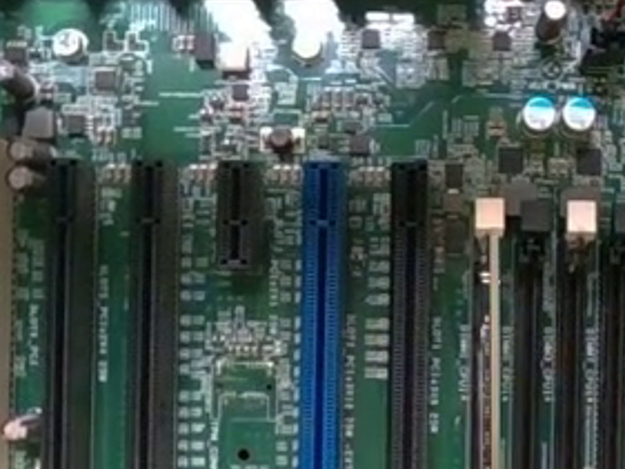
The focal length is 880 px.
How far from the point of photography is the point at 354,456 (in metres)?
0.21

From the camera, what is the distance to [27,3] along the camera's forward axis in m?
0.23

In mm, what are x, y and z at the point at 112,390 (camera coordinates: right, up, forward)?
(-48, -38, 218)

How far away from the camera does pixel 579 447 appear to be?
199 mm

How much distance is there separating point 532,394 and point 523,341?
0.01 meters

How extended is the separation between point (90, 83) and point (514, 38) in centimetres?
10.5

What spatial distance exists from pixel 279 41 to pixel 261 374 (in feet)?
0.27

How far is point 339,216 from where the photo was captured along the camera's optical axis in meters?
0.21

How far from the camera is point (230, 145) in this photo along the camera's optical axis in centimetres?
22.3

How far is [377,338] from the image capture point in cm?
21.1

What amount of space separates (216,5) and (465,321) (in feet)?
0.32

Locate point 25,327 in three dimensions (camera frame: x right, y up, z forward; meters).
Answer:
(-0.069, -0.023, 0.222)

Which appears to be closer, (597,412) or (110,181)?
(597,412)

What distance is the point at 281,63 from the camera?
0.22m

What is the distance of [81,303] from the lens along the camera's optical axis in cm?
21.9

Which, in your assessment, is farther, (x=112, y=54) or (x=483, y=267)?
(x=112, y=54)

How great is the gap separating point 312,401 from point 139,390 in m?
0.04

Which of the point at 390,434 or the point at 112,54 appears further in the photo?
the point at 112,54

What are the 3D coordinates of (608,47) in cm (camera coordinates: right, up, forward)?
(6.8, 4.3, 20.0)

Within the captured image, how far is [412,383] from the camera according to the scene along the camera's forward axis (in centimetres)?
20.4

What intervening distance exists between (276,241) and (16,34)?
0.08m
